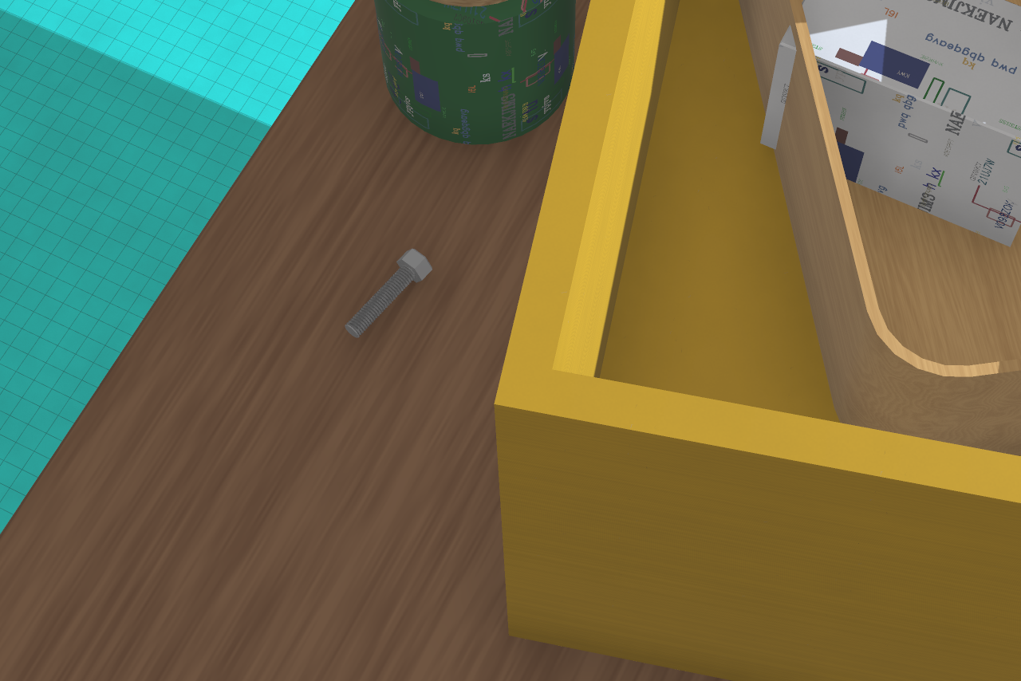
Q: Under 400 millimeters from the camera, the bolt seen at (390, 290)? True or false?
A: False
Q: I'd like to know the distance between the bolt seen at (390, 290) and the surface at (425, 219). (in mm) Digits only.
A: 43
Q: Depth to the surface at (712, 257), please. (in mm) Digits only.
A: 786
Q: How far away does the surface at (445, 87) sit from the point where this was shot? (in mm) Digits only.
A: 774
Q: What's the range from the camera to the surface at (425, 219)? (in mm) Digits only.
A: 801
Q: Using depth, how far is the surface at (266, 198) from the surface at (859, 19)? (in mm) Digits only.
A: 265
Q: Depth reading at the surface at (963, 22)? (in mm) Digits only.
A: 742
